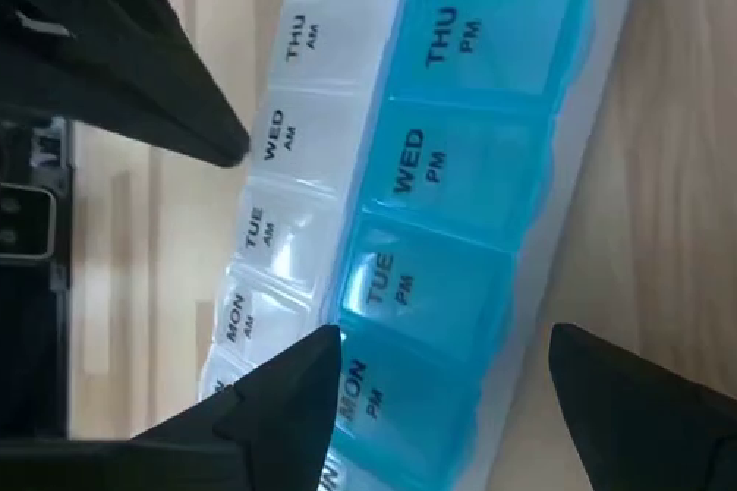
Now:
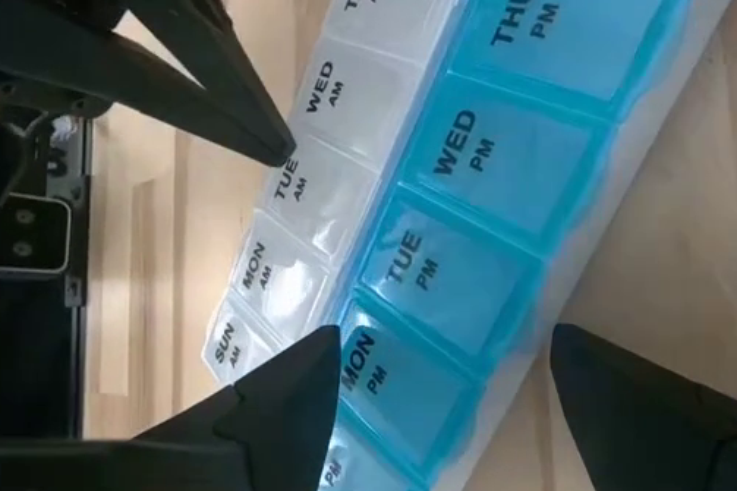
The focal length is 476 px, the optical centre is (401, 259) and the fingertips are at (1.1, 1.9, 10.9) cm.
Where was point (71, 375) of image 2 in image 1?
[57, 361]
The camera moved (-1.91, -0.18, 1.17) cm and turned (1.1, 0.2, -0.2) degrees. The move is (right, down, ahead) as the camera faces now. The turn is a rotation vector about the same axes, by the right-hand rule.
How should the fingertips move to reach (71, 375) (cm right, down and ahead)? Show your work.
Match in image 1: (57, 361)
Lens distortion: small
With the camera's turn undone = (57, 361) rotated by (-1.1, -0.2, 0.2) degrees = (53, 370)
Shift in x = 53 − 71 = -18 px
Pixels from centre = 53 − 401 = -348 px
Depth = (focal length × move right − pixels from centre × move ahead) / shift = (476 × (-1.91) − (-348) × 1.17) / (-18) = (-909.16 − (-407.16)) / (-18) = -502 / (-18) = 27.9 cm
Right of the camera ≈ -19.6 cm
Down from the camera ≈ 6.9 cm
From the fingertips = (right, down, depth) − fingertips = (-19.6, 6.9, 27.9) − (1.1, 1.9, 10.9) = (-20.7, 5.0, 17.0) cm
Would the fingertips close on that exact spot? no
